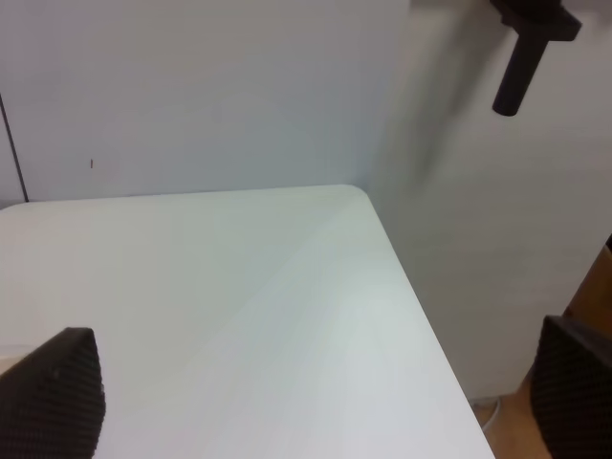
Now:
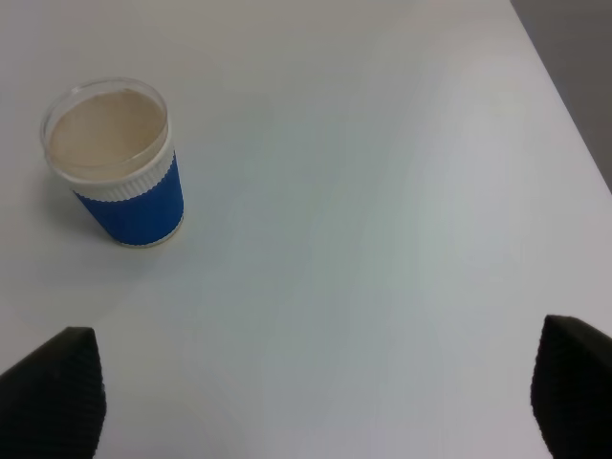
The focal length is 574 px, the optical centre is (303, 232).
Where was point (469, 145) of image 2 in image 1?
[354, 378]
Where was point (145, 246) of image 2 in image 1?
out of view
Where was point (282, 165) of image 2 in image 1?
[177, 406]
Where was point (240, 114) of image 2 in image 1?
[137, 348]
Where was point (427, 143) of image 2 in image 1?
[317, 377]
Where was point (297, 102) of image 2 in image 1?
[195, 334]
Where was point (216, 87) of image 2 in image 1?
[114, 319]
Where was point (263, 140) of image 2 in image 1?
[159, 377]
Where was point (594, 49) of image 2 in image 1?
[461, 258]
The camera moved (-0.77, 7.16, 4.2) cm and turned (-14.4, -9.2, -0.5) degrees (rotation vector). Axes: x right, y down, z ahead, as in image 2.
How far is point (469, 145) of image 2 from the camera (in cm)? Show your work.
Same point in image 1: (354, 378)
Lens distortion: small
Corrected for the turn = (354, 378) rotated by (14.4, 9.2, 0.5) degrees = (446, 233)
Disparity in y = 233 − 145 = 88 px
Pixels from centre = 233 − 232 = 1 px
Depth = (focal length × move down − pixels from centre × move ahead) ÷ disparity = (574 × 7.16 − 1 × 4.2) ÷ 88 = (4109.84 − 4.2) ÷ 88 = 4105.64 ÷ 88 = 46.7 cm
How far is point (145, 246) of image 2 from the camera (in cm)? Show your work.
Same point in image 1: out of view, so can't triangulate
Depth ≈ 41.4 cm
